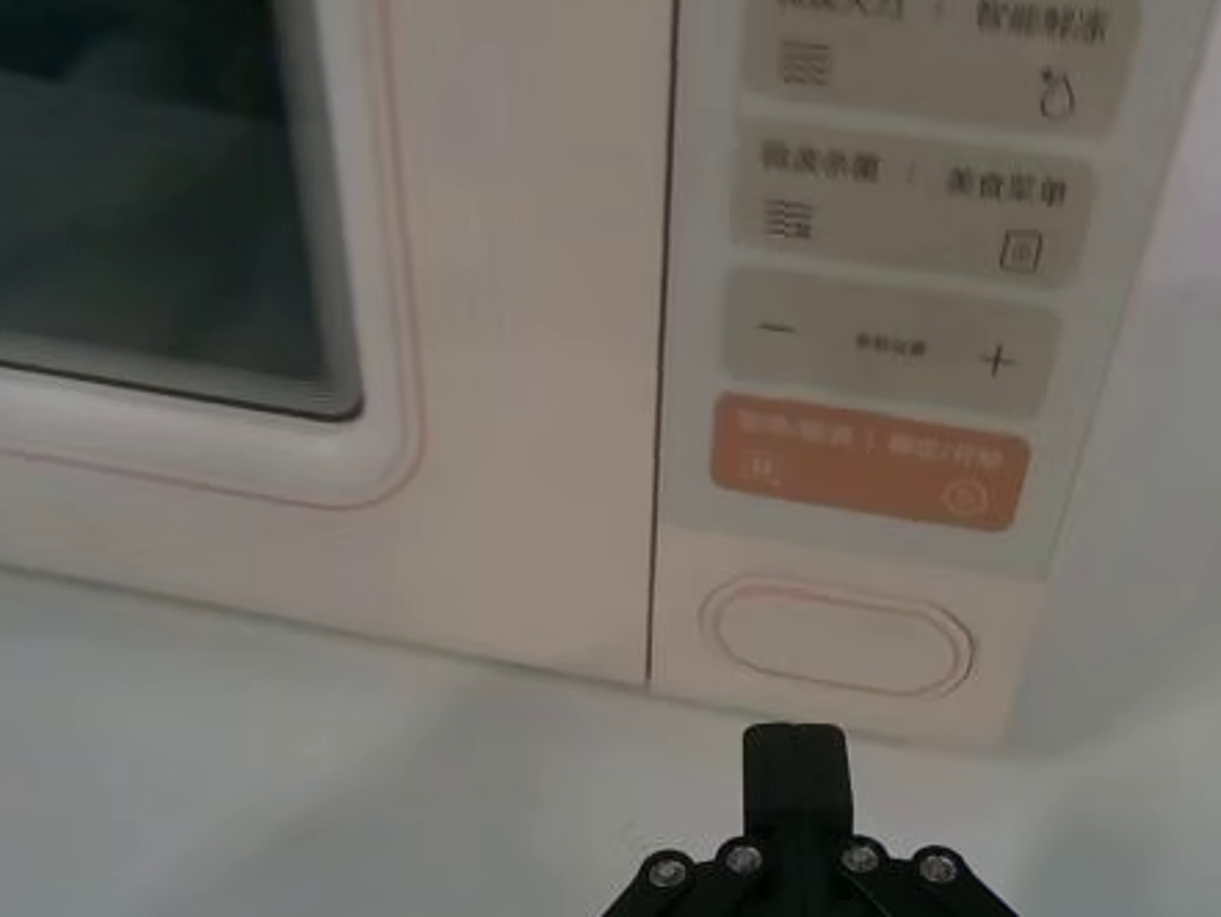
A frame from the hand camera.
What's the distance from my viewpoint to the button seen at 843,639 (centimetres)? 23.1 cm.
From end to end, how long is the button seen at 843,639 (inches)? 2.3 in.
